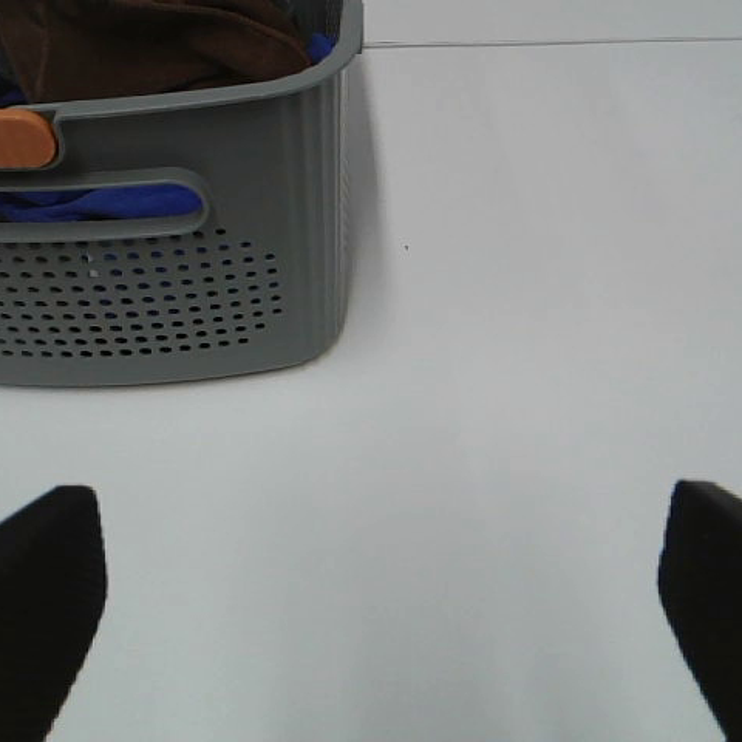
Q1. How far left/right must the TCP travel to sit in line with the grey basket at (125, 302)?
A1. left 13 centimeters

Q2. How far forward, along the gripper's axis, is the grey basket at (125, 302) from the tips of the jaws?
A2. roughly 27 centimeters

